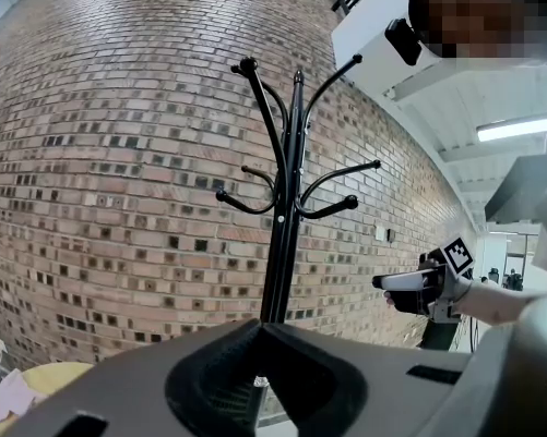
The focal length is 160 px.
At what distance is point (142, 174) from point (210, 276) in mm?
530

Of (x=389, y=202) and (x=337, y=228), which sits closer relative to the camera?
(x=337, y=228)

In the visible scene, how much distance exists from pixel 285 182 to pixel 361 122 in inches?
49.11

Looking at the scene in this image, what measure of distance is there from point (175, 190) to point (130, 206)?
8.11 inches

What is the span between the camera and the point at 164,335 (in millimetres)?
549

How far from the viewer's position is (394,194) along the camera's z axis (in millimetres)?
1253

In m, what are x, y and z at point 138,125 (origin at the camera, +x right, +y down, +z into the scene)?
(-0.606, -0.444, 0.574)

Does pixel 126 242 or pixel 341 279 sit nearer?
pixel 126 242

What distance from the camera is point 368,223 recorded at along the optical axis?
107.9cm

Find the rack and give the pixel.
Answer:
(285, 211)

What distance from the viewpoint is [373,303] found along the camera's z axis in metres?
1.100

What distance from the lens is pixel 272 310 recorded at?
1.055 ft

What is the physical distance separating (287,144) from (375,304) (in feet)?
4.548

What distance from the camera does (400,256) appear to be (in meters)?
1.263

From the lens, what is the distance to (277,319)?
0.326 metres

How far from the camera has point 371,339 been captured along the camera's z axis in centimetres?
111.4

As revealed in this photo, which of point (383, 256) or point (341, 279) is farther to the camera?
point (383, 256)

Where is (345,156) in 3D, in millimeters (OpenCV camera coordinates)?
(471, -415, 1018)
